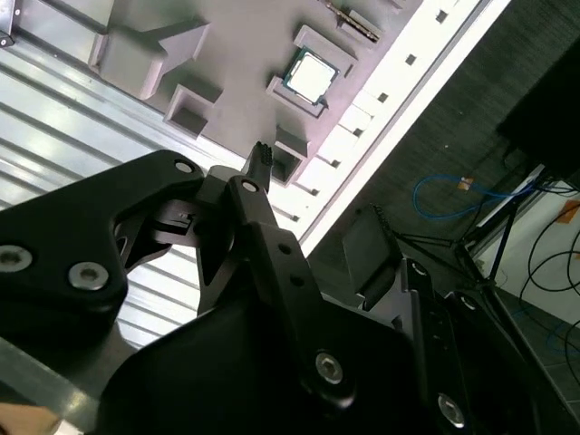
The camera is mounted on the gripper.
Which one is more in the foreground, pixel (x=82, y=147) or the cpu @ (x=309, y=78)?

the cpu @ (x=309, y=78)

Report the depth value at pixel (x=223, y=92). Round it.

~0.33m

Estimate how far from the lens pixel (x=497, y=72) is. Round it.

~1.10m

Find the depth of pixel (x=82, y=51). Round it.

~0.32m

